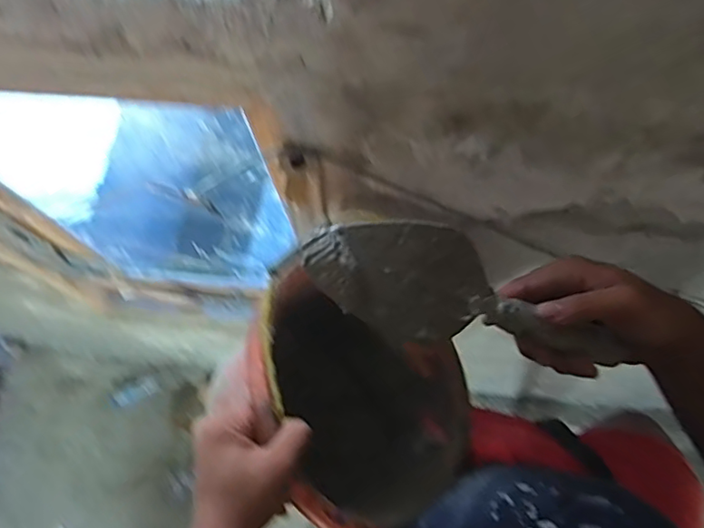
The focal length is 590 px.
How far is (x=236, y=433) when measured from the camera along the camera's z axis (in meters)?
0.483

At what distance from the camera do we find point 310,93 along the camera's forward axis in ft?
1.987

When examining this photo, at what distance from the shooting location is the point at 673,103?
54.3 cm

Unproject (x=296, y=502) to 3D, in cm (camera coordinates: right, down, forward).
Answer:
(-4.8, 20.4, 50.7)

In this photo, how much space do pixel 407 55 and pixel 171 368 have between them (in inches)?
87.39

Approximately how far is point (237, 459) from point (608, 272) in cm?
32.6

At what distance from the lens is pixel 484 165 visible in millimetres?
696

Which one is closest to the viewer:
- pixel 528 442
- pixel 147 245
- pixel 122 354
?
pixel 528 442

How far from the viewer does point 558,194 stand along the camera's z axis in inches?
29.59

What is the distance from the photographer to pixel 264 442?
1.628 feet

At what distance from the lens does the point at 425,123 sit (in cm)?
63.3

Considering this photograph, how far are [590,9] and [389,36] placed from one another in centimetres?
15.6

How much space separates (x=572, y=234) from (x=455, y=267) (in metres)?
0.474

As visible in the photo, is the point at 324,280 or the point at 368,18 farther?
the point at 368,18

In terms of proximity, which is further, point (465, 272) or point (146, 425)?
point (146, 425)

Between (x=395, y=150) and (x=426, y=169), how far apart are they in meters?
0.051

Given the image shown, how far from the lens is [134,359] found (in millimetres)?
2407

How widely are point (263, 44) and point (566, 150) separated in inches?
13.26

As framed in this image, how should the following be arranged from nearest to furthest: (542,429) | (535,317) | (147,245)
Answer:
(535,317)
(542,429)
(147,245)

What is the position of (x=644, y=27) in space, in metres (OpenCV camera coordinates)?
(0.224, -0.181, 0.453)

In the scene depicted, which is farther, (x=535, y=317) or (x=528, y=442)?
(x=528, y=442)

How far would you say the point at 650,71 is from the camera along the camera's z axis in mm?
503

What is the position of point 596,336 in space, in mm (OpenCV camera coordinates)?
(197, 58, 479)
